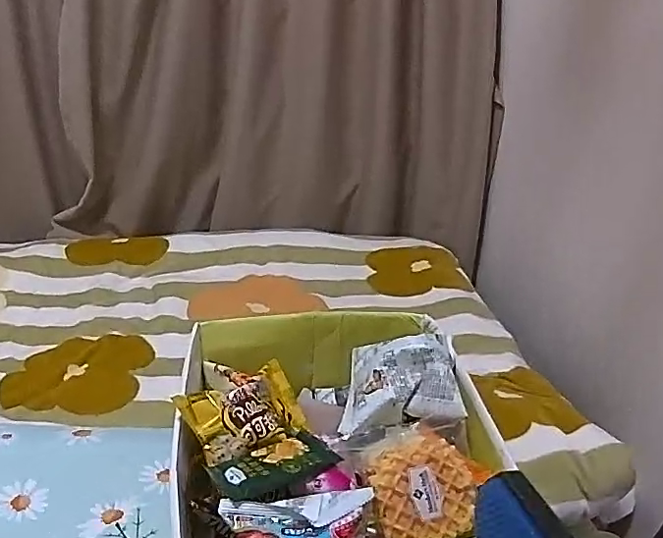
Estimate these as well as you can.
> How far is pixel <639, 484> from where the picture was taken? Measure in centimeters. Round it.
I'd say 94 cm.
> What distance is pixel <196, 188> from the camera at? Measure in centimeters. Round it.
Somewhere near 169 cm.
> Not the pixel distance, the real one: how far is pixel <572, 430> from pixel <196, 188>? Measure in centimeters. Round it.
Straight line: 124 cm.
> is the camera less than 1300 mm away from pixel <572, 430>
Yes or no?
yes
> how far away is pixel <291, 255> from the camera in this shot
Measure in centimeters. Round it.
Estimated at 147 cm.
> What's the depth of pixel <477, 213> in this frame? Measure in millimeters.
The depth is 1677 mm.
